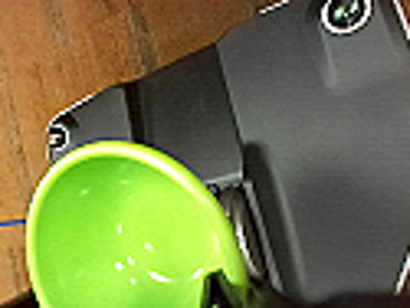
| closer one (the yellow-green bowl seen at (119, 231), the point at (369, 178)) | The yellow-green bowl seen at (119, 231) |
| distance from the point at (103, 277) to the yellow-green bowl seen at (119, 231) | 25 mm |
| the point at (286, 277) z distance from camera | 377 mm |
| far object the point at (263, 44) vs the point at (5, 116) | The point at (5, 116) |
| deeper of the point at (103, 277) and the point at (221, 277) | The point at (103, 277) |
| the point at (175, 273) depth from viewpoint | 148 mm |
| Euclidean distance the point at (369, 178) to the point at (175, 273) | 317 mm |
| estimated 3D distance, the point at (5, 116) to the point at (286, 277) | 1157 mm |
